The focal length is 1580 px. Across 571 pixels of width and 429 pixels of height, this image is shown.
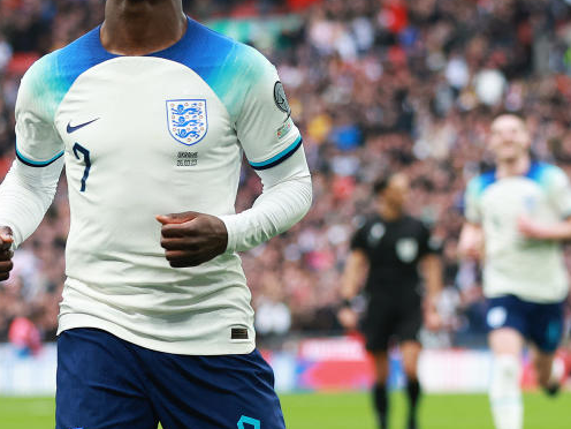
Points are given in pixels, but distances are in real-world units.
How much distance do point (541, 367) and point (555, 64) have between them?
2242cm

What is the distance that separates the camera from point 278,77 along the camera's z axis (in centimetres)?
522

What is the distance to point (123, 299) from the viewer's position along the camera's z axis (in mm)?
4996

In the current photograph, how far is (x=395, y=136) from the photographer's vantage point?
103ft

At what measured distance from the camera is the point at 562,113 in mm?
31278

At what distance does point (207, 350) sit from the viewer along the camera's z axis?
5012mm

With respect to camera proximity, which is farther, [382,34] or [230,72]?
[382,34]

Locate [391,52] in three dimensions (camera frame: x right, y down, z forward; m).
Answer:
(2.30, -3.50, 34.41)

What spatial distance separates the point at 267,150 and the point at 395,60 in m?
29.1

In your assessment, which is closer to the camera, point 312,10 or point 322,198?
point 322,198

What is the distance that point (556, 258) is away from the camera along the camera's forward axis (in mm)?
11748

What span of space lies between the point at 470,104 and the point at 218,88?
2738 cm

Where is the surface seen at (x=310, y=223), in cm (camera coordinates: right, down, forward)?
(47, 17, 3049)

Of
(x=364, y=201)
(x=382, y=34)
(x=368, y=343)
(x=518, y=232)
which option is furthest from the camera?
(x=382, y=34)

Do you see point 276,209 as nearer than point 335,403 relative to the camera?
Yes

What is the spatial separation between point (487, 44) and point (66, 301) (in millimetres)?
29342

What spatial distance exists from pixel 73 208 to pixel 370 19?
102 feet

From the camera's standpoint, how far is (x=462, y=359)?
27.1m

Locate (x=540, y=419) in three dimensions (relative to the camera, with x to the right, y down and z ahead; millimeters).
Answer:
(3091, 2482, 19498)

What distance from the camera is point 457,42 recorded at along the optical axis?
1340 inches

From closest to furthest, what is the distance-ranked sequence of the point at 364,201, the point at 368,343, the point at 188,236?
1. the point at 188,236
2. the point at 368,343
3. the point at 364,201

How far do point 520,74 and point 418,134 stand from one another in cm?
354

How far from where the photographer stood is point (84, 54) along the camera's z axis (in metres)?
5.15
